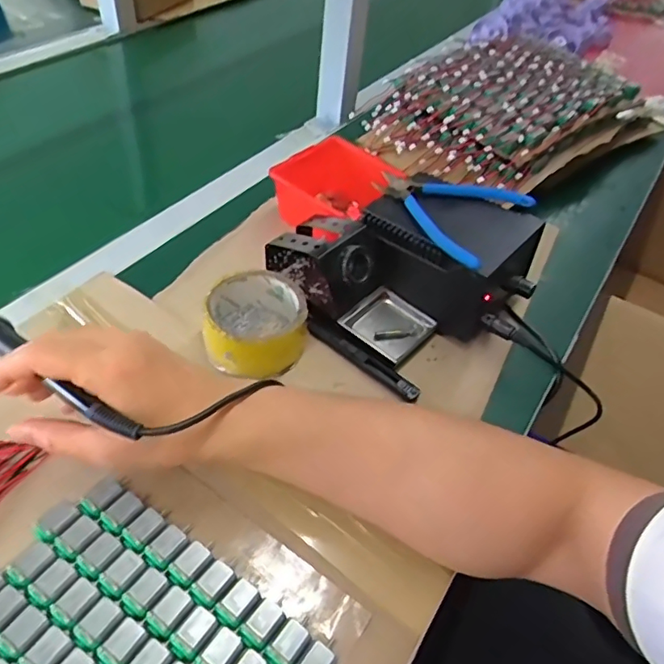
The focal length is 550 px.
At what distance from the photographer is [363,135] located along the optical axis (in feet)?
2.39

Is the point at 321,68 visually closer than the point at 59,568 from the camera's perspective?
No

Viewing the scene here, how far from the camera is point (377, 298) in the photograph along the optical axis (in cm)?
54.5

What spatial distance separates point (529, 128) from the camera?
25.77 inches

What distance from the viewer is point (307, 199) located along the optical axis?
1.844 ft

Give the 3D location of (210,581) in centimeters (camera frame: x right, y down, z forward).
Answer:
(-7.6, 15.5, 34.5)

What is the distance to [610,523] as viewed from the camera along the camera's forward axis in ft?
1.12

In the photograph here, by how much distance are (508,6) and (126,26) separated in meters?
0.73

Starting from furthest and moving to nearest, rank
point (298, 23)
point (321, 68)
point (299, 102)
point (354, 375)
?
point (298, 23) → point (299, 102) → point (321, 68) → point (354, 375)

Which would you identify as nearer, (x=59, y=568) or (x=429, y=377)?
(x=59, y=568)

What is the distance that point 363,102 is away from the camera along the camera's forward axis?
2.573 ft

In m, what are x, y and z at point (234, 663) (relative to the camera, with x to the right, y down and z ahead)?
(-0.056, 0.191, 0.318)

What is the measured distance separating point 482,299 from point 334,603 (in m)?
0.28

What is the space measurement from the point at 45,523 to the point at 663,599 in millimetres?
360

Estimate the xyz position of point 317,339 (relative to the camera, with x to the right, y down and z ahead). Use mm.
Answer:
(-13, 7, 505)

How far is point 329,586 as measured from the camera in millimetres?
364

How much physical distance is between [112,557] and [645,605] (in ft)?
1.00

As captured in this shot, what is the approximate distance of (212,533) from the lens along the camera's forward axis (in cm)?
37.9

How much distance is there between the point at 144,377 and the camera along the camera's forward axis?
330 mm

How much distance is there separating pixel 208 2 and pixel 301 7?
180 millimetres

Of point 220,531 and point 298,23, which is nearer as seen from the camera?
point 220,531

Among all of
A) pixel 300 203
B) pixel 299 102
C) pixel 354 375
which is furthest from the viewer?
pixel 299 102

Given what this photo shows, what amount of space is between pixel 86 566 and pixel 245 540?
0.326 ft
